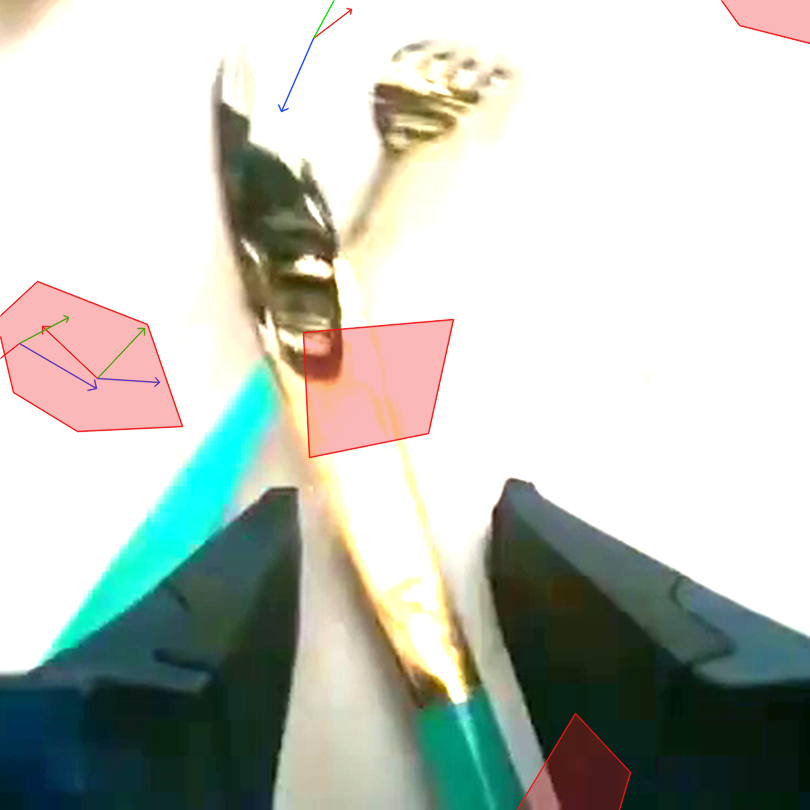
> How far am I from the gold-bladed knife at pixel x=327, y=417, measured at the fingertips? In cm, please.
About 2.1 cm.
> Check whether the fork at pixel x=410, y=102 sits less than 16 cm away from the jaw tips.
Yep.
